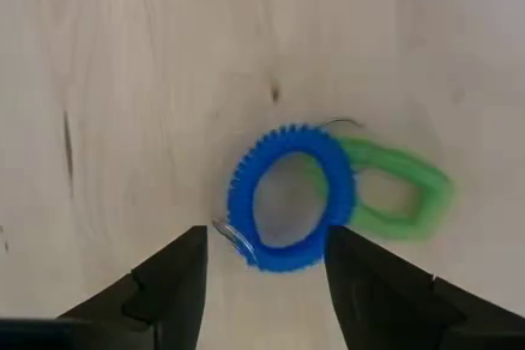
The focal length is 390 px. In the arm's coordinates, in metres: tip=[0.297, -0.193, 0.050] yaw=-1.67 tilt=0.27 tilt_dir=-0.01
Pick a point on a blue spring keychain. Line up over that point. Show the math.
Blue spring keychain: at (290, 198)
Where the gripper would land: (249, 219)
Offset right in the picture ≈ 0.017 m
Offset up in the picture ≈ 0.007 m
Picture right, in the arm's axes = (cos(yaw), sin(yaw)) = (cos(-1.67), sin(-1.67)) = (-0.099, -0.995)
Picture up, in the arm's axes = (-sin(yaw), cos(yaw)) = (0.995, -0.099)
Move = offset right × picture right + offset up × picture up = 0.017 × (-0.099, -0.995) + 0.007 × (0.995, -0.099) = (0.005, -0.018) m
Target = tip + move = (0.297, -0.193) + (0.005, -0.018) = (0.302, -0.211) m
Length of the move = √(0.005² + (-0.018)²) = 0.019 m
Lined up before the move (within 0.02 m)? 0.019 < 0.02, so yes
